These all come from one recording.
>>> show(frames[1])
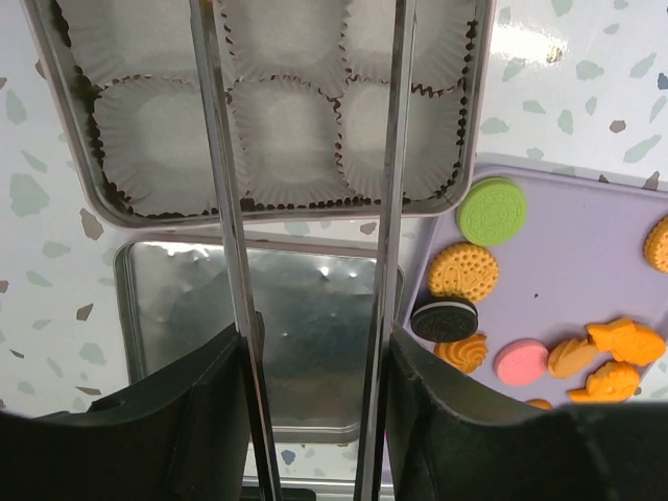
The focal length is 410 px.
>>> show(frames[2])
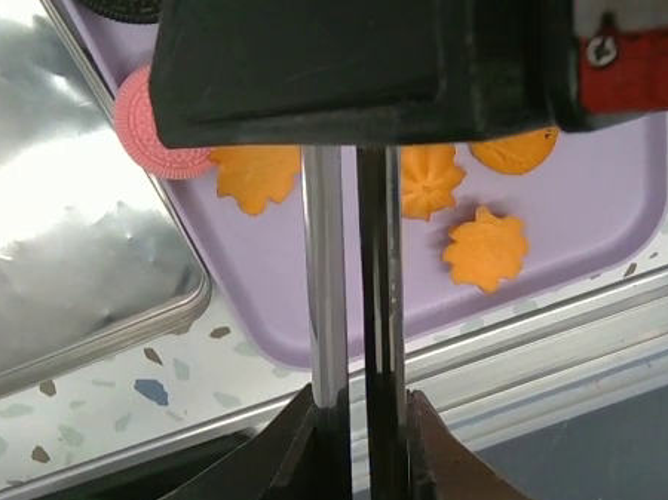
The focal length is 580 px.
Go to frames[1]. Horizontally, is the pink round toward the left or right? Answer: right
